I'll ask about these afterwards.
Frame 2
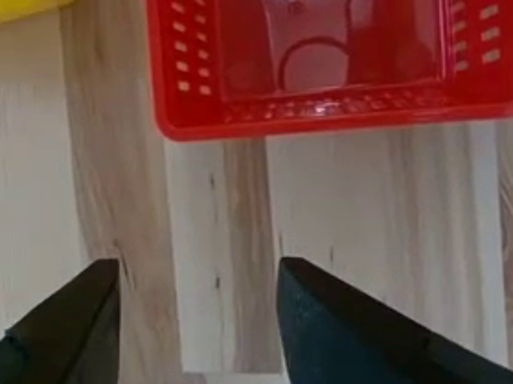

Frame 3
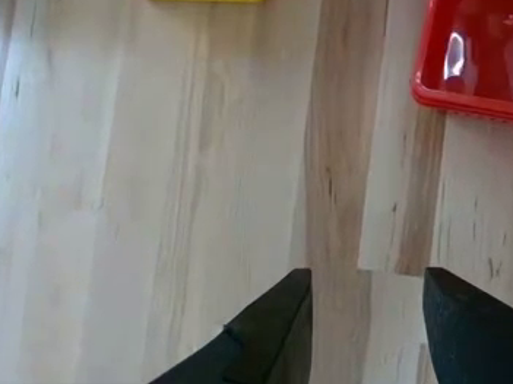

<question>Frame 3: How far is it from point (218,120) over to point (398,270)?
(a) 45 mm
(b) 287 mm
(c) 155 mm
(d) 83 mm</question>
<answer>(c) 155 mm</answer>
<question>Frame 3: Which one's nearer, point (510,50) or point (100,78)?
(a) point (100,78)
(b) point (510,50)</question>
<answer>(b) point (510,50)</answer>
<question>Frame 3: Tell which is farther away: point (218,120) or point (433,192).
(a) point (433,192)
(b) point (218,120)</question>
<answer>(b) point (218,120)</answer>
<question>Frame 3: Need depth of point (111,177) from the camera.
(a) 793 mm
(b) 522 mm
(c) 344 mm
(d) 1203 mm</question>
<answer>(c) 344 mm</answer>
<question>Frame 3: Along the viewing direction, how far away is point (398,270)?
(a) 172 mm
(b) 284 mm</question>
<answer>(b) 284 mm</answer>
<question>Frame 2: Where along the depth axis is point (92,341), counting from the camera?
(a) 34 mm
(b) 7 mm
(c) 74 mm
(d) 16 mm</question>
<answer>(c) 74 mm</answer>
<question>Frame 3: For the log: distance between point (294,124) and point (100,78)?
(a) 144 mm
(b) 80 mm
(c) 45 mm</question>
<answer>(a) 144 mm</answer>
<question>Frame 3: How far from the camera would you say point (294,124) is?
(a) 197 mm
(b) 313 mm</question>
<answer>(b) 313 mm</answer>
